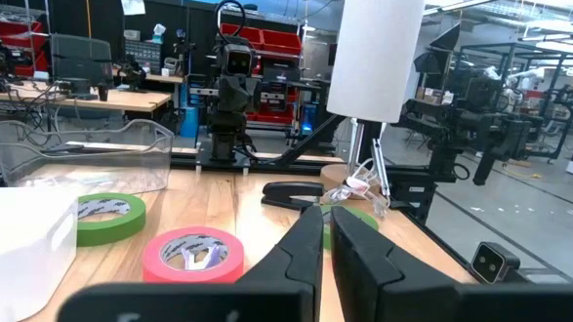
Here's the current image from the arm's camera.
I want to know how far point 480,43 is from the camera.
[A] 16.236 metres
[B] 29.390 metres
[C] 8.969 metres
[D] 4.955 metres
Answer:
[D]
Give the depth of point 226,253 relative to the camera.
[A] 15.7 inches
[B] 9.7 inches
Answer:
[A]
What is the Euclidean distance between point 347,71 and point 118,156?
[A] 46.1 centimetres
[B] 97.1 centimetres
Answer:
[A]
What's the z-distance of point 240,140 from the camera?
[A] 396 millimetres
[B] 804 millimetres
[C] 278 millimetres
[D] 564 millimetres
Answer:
[B]
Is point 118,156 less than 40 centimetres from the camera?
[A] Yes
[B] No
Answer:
[B]
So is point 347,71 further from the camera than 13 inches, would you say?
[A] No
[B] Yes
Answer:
[B]
